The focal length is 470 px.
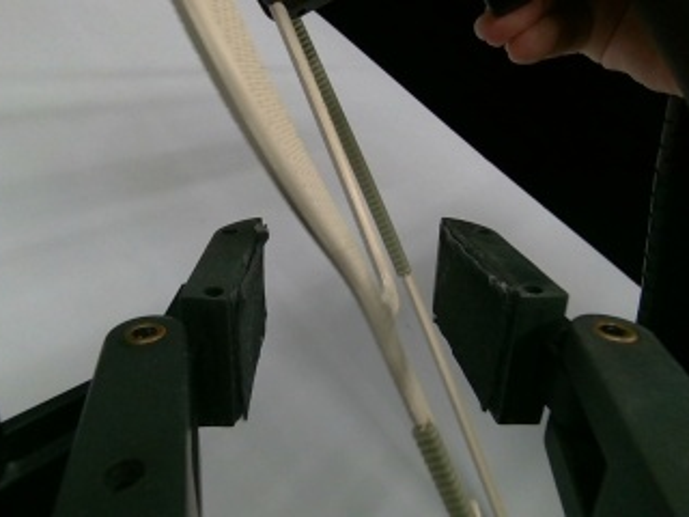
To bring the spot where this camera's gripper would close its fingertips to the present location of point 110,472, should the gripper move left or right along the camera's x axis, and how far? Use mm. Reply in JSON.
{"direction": "left", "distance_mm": 29}

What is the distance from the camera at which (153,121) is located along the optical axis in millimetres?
276

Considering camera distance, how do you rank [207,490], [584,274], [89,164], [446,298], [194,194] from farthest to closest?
[584,274] > [194,194] > [89,164] > [207,490] > [446,298]

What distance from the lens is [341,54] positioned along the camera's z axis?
1.642 ft

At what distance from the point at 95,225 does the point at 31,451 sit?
0.167 metres

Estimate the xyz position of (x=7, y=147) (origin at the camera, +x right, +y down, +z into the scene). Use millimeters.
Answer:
(-159, -52, 211)

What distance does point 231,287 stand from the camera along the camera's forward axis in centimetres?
7.9

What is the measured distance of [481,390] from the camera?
0.091 meters

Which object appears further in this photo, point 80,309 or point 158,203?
point 158,203

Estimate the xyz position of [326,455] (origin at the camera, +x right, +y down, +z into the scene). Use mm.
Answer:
(-8, 80, 190)

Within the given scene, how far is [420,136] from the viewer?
0.457 meters

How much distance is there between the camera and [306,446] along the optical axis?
0.617 ft

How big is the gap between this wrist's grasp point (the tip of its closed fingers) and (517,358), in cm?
4.2

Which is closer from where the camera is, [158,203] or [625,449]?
[625,449]

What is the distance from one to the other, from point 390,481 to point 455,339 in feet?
0.399

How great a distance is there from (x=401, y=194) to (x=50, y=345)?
262 millimetres

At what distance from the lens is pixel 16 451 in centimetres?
6.1

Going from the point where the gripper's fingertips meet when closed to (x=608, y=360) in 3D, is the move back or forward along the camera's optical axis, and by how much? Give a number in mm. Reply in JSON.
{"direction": "back", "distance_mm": 44}

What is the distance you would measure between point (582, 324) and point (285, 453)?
0.456 ft

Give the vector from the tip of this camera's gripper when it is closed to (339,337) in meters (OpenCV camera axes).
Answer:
(-0.007, 0.037, 0.124)

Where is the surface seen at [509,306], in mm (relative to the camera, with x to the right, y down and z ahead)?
(28, 8, 80)

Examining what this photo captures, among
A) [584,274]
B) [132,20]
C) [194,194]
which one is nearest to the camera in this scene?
[194,194]

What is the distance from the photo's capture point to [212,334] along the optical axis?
0.251ft

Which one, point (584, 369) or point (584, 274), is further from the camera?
point (584, 274)

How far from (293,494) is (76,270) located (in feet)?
0.411

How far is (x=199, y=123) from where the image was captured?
0.296 meters

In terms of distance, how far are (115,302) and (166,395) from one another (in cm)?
14.8
